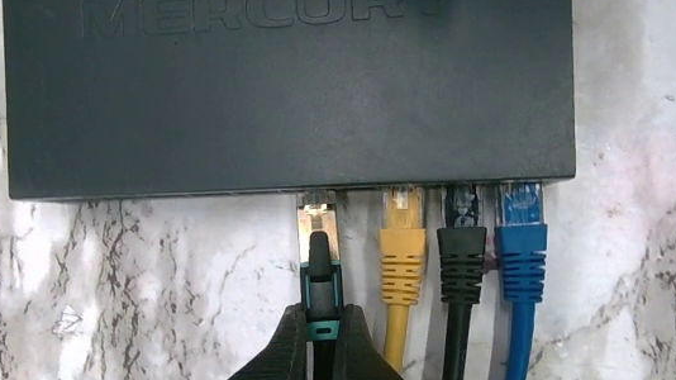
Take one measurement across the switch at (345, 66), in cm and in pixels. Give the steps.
Actual size ≈ 15.7 cm
Opposite edges: (5, 74), (573, 62)
Size in the image = √((573 - 5)² + (74 - 62)²) = 568 px
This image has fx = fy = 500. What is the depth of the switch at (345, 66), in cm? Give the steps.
Depth = focal length · actual size / size in the image = 500 · 15.7 / 568 = 13.8 cm
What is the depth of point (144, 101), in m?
0.136
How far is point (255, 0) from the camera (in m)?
0.134
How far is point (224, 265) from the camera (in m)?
0.162
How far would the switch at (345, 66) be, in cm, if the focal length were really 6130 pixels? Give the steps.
Depth = focal length · actual size / size in the image = 6130 · 15.7 / 568 = 169.4 cm
